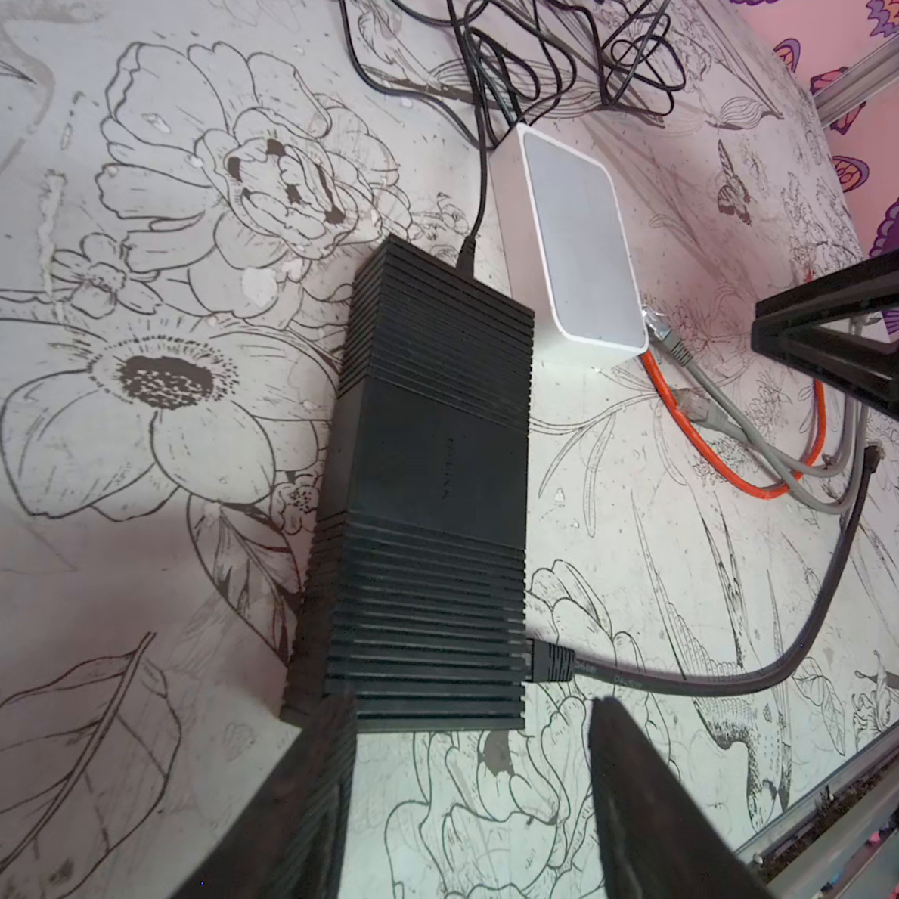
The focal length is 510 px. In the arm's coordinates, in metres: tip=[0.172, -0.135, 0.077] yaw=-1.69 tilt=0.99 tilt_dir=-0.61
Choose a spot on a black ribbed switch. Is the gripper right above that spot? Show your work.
Black ribbed switch: pixel (428, 503)
Spot straight below the gripper: (324, 698)
Offset right in the image ≈ 0.017 m
Offset up in the image ≈ 0.050 m
Image right, in the arm's axes = (cos(yaw), sin(yaw)) = (cos(-1.69), sin(-1.69)) = (-0.119, -0.993)
Image up, in the arm's axes = (-sin(yaw), cos(yaw)) = (0.993, -0.119)
Move = offset right × image right + offset up × image up = 0.017 × (-0.119, -0.993) + 0.050 × (0.993, -0.119) = (0.048, -0.023) m
Target = tip + move = (0.172, -0.135) + (0.048, -0.023) = (0.220, -0.158) m
Length of the move = √(0.048² + (-0.023)²) = 0.053 m
Lined up (within 0.02 m)? 0.053 ≥ 0.02, so no
